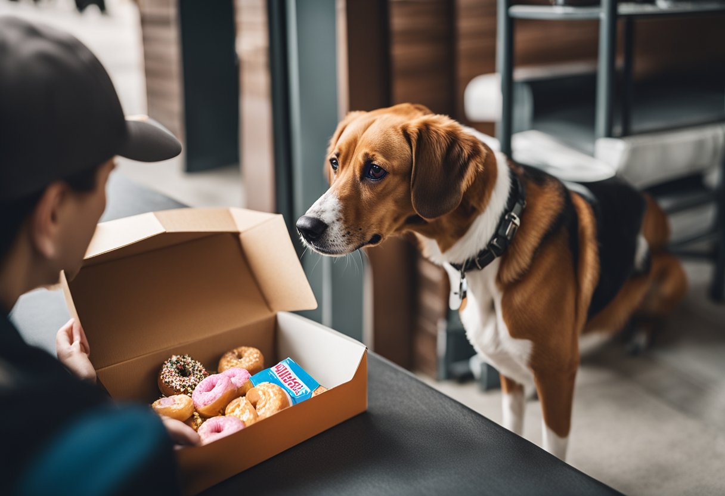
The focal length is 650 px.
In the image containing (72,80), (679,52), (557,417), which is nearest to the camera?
(72,80)

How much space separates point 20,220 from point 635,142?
6.26 ft

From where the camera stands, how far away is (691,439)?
6.98 ft

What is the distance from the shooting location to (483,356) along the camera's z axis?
5.08 ft

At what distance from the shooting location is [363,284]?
266 centimetres

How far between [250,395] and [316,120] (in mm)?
1627

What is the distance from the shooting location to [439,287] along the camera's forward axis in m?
2.51

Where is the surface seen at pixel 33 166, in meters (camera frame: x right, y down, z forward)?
(-0.28, -0.07, 0.55)

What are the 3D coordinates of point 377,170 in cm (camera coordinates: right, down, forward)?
(3, -15, 125)

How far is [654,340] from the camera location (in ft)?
8.96

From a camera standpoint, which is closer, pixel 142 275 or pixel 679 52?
pixel 142 275

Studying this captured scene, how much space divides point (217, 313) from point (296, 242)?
1.52 meters

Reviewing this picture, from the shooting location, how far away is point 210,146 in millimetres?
4520

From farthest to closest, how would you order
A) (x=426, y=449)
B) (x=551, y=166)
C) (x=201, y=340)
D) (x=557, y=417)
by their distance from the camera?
(x=551, y=166) > (x=557, y=417) > (x=201, y=340) > (x=426, y=449)

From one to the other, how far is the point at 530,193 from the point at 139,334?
86 centimetres

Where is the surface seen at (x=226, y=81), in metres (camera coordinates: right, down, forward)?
(-0.94, -1.14, 4.46)

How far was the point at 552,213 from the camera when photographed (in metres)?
1.40

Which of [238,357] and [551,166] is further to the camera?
[551,166]

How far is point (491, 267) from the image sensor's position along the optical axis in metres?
1.37

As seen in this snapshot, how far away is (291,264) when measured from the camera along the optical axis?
3.34 feet

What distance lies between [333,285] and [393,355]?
1.56 feet

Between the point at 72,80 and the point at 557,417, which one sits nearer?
the point at 72,80

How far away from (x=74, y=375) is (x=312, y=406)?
0.34m
